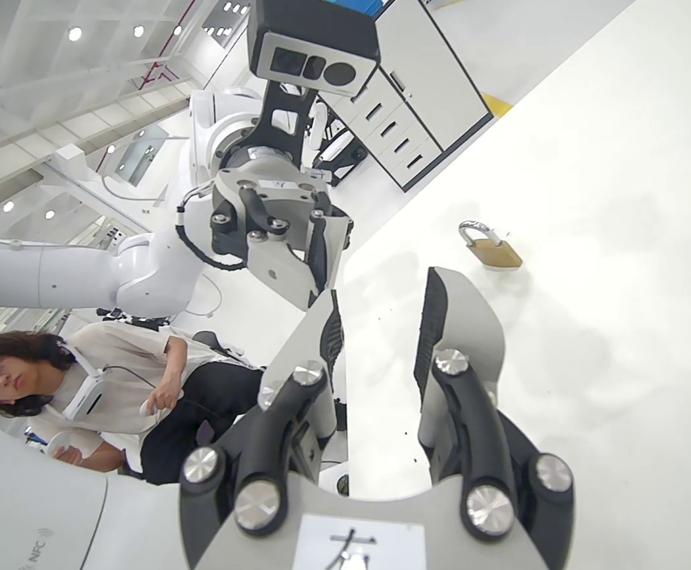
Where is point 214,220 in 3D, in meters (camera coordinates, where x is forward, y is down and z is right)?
(0.182, -0.038, -0.074)

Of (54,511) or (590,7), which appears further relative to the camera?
(590,7)

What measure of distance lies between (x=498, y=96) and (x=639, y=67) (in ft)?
6.910

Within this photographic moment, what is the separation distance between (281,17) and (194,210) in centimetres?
14.8

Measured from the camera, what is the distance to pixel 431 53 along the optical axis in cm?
138.4

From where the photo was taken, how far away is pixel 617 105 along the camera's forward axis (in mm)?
288

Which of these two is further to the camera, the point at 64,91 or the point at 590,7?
the point at 64,91

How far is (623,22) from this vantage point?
0.343 m

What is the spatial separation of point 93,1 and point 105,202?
2329 mm

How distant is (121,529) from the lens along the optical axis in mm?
297

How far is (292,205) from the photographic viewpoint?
20.0 centimetres

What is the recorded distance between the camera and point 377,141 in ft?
5.087

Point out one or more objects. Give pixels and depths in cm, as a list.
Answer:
- brass padlock (492,249): 28.3 cm

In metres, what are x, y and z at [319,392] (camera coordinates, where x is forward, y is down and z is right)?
(0.081, 0.027, -0.006)

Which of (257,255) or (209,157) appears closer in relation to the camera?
(257,255)

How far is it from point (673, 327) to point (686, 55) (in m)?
0.287

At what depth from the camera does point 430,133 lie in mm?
1561

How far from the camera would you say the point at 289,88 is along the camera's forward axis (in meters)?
0.225
